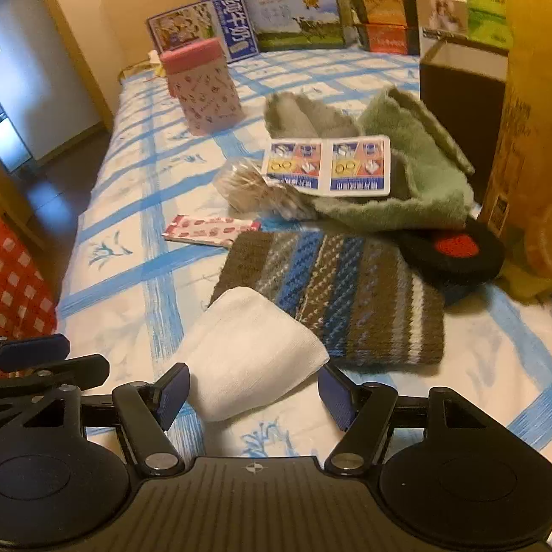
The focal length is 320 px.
Q: Camera-wise, the folded white cloth @ (251, 353) or the grey cloth @ (306, 115), which is closer?
A: folded white cloth
Q: Depth reading at the pink canister? Answer in centimetres.
A: 36.1
Q: In terms of distance to the camera, which is greater: the blue-checked tablecloth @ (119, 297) or the green towel?
A: blue-checked tablecloth
Q: How wide is the folded white cloth @ (251, 353) from the gripper's point of view? Answer in centimetres.
A: 7.2
Q: Of the pink sachet and the printed card, which sits deeper in the scene?
A: pink sachet
